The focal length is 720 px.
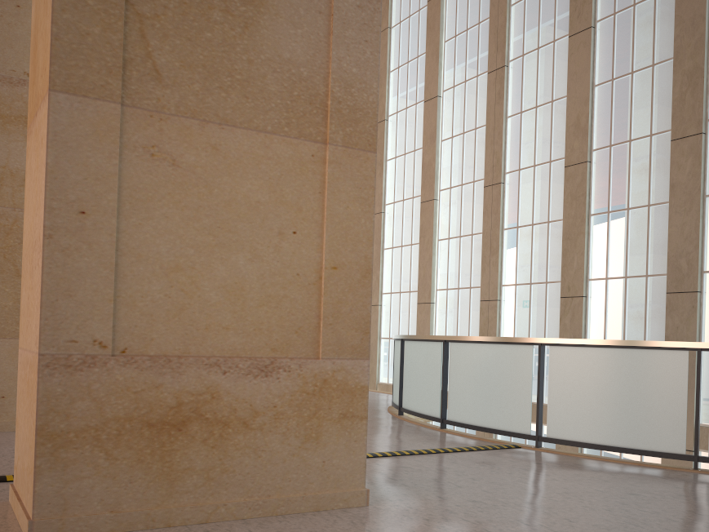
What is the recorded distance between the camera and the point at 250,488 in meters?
6.43

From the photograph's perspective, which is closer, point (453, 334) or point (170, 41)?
point (170, 41)

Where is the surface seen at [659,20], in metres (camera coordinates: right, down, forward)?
(7.24, -5.79, 17.54)

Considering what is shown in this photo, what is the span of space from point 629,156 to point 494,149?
5007 millimetres

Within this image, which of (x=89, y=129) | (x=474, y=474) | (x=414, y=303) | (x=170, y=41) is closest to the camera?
(x=89, y=129)

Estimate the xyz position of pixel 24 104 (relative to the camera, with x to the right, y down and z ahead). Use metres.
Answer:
(-5.26, -2.56, 11.93)

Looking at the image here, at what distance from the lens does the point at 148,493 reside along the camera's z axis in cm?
597

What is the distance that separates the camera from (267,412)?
21.5 feet

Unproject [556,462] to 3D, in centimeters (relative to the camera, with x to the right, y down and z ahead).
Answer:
(287, 278, 997)

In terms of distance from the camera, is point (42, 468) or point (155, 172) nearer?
point (42, 468)

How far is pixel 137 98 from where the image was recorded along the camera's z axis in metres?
6.23

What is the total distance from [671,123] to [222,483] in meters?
14.6

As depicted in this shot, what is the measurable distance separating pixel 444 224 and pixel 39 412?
64.2 feet

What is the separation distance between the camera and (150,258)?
20.3 feet

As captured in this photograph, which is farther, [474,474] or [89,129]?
[474,474]

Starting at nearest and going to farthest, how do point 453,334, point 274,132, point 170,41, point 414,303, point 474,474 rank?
1. point 170,41
2. point 274,132
3. point 474,474
4. point 453,334
5. point 414,303

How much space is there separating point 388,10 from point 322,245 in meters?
23.3

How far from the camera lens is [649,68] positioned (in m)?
17.6

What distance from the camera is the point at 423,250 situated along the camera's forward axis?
24.9m

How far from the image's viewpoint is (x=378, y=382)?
26.9 meters

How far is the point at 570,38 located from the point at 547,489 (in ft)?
49.2

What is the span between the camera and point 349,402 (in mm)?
6998

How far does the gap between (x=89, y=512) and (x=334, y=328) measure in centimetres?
269
